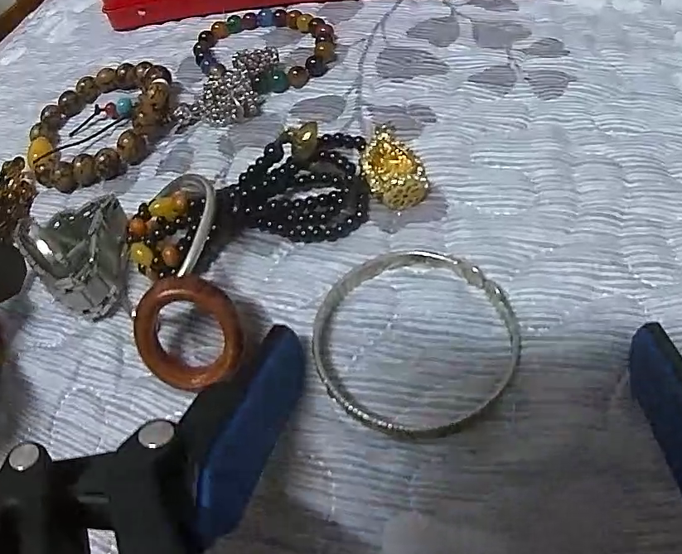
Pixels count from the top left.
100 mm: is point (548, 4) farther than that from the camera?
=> Yes
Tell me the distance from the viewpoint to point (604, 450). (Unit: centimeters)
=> 9.6 cm or so.
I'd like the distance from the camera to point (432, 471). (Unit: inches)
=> Maybe 4.1 in.
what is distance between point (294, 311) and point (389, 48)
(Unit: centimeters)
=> That's roughly 11.6 cm.
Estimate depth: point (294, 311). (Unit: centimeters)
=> I'd say 13.3 cm.
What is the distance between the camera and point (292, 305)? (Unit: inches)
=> I'd estimate 5.3 in.
